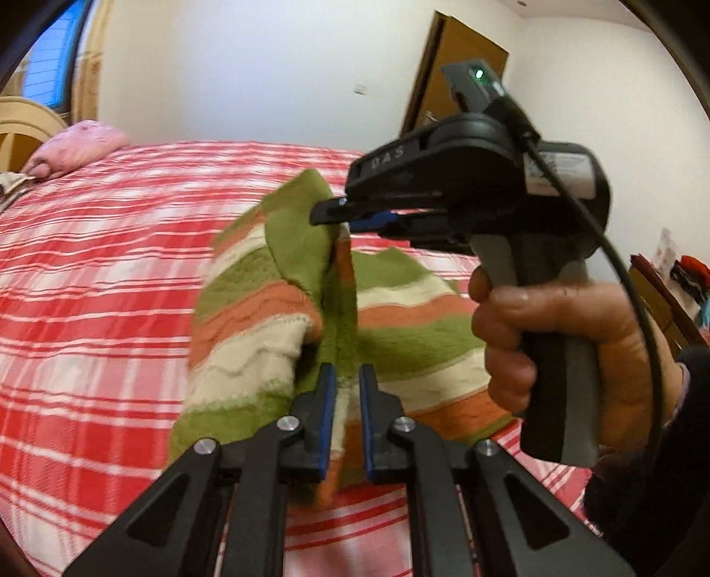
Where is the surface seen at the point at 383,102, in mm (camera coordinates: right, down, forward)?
(304, -1677, 1818)

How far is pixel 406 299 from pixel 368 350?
102 mm

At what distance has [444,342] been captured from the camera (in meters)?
0.270

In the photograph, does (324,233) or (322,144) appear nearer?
(324,233)

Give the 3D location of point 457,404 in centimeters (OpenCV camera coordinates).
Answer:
(10.0, 9.3, 22.1)

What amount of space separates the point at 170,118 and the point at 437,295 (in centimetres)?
227.2

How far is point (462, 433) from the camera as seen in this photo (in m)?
0.203

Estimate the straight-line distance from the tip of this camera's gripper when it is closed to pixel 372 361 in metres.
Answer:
0.110

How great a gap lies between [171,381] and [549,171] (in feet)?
0.901

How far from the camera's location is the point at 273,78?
4.815 feet

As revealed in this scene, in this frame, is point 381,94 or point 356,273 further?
point 381,94

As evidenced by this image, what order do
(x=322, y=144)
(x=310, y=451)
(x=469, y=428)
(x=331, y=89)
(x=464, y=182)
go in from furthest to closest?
1. (x=322, y=144)
2. (x=331, y=89)
3. (x=469, y=428)
4. (x=464, y=182)
5. (x=310, y=451)

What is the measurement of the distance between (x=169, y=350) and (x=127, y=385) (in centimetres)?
5.5

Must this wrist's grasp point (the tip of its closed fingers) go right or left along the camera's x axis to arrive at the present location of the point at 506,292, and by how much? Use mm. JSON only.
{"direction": "right", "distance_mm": 63}

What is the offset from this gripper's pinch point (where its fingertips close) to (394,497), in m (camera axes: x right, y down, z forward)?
(0.036, 0.109, 0.031)

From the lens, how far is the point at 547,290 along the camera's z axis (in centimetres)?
8.2

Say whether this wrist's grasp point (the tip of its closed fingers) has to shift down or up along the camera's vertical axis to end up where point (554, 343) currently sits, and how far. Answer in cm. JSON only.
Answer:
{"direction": "up", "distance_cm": 1.8}

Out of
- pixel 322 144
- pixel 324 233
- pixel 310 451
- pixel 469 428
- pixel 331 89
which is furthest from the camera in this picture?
pixel 322 144

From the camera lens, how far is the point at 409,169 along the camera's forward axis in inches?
3.95

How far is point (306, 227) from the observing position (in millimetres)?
187

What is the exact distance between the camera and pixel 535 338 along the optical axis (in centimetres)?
9.2

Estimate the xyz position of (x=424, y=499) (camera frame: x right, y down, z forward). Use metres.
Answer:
(0.018, 0.044, 0.048)

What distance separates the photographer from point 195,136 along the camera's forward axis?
5.136 ft

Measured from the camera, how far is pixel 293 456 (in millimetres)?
69

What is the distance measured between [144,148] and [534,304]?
145.6 cm

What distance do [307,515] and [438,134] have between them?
0.726 ft

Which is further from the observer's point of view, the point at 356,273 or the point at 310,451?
the point at 356,273
